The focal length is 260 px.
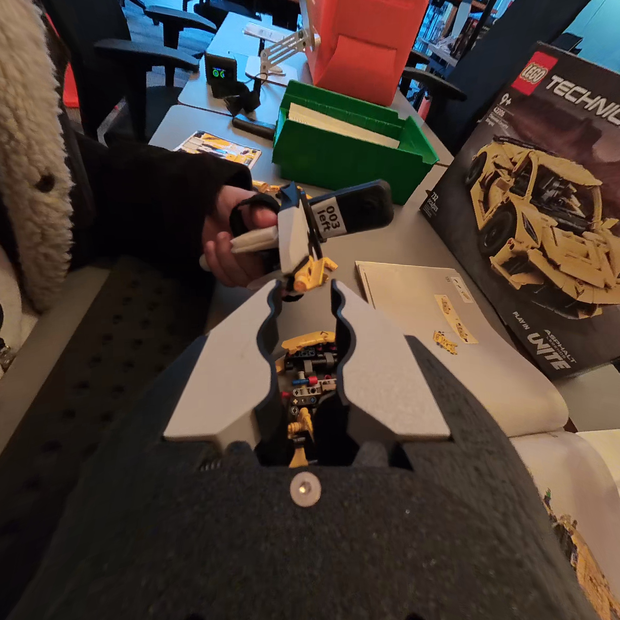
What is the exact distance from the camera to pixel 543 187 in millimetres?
349

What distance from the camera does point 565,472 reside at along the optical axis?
25.1 centimetres

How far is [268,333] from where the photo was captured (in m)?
0.101

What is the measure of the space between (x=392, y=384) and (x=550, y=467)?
30.2 centimetres

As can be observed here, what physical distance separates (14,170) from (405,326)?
37.9 cm

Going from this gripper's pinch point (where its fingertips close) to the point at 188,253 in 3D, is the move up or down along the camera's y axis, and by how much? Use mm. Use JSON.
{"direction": "up", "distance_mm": 46}

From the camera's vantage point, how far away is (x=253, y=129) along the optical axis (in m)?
0.568

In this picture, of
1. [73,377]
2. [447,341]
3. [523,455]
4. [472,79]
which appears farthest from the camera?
[472,79]

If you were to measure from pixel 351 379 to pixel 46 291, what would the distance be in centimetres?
30.2

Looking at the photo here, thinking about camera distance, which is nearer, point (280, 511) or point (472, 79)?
point (280, 511)

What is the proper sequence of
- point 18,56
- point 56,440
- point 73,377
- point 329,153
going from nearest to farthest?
point 18,56
point 56,440
point 73,377
point 329,153

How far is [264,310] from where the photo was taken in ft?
0.353

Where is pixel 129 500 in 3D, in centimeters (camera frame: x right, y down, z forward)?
(-3.6, 3.8, 5.2)

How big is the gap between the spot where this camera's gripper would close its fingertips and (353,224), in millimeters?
149

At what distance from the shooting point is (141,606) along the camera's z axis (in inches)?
1.46

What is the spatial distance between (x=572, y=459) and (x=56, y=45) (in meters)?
0.563

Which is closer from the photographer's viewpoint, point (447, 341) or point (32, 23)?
point (32, 23)

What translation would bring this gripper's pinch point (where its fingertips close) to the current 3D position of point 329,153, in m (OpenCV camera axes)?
(0.035, -0.256, 0.299)

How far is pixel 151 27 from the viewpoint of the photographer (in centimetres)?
291.8

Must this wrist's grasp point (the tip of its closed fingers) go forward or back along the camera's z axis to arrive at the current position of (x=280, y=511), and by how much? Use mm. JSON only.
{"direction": "back", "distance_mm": 106}

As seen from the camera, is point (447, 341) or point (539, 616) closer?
point (539, 616)

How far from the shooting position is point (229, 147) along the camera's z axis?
1.696 feet

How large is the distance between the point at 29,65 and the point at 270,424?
9.43 inches

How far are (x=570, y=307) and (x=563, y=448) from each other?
0.567 feet

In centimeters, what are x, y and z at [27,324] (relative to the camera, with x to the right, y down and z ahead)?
(-25.9, 1.3, 23.9)

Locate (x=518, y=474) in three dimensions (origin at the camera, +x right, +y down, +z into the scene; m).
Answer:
(0.044, 0.035, 0.055)

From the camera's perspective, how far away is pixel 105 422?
0.195m
